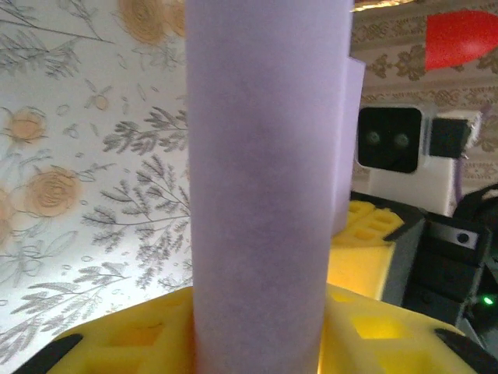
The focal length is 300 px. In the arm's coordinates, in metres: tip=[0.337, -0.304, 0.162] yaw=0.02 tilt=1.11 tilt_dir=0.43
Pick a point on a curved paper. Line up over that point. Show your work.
Curved paper: at (264, 156)
Where the gripper would land: (23, 244)
Error right in the picture ≈ -0.034 m (measured parallel to the ground, though from here the point appears right of the landing spot)
Error up in the picture ≈ 0.043 m
Picture right, in the arm's axes = (cos(yaw), sin(yaw)) = (cos(0.02), sin(0.02)) = (1.000, 0.020)
Picture up, in the arm's axes = (-sin(yaw), cos(yaw)) = (-0.020, 1.000)
Move = error right · picture right + error up · picture up = -0.034 · (1.000, 0.020) + 0.043 · (-0.020, 1.000) = (-0.035, 0.042) m
New position = tip + move = (0.337, -0.304) + (-0.035, 0.042) = (0.302, -0.262) m
Distance to move = √((-0.035)² + 0.042²) = 0.055 m
Lined up before moving (within 0.02 m)? 0.055 ≥ 0.02, so no
